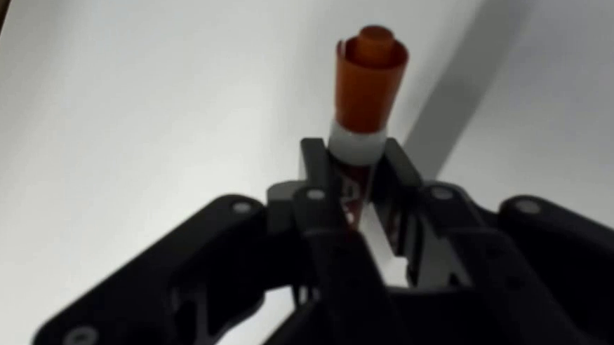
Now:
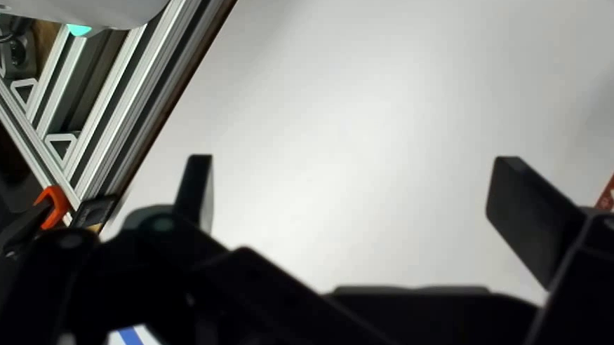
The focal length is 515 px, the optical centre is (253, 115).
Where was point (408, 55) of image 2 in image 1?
[214, 61]
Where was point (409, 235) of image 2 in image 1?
hidden
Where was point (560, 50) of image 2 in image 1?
[373, 13]
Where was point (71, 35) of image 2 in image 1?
out of view
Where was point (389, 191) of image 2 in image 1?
hidden
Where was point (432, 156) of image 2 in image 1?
[272, 173]
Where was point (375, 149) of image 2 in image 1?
[206, 184]
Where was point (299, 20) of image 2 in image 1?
[79, 51]
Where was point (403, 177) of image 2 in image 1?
hidden
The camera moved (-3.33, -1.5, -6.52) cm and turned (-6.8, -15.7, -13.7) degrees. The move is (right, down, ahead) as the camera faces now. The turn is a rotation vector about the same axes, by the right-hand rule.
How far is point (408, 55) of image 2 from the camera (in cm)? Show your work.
In image 1: (214, 61)
Lens distortion: small
Corrected for the turn = (214, 61) rotated by (6.8, 15.7, 13.7) degrees = (378, 6)
Shift in y = 6 - 55 = -49 px
Pixels from centre = 6 - 115 = -109 px
Depth = (focal length × move down - pixels from centre × move ahead) / shift = (515 × (-1.5) - (-109) × (-6.52)) / (-49) = (-772.5 - 710.68) / (-49) = -1483.18 / (-49) = 30.3 cm
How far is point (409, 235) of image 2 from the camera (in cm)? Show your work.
In image 1: hidden, so can't triangulate
Estimated depth ≈ 31.2 cm
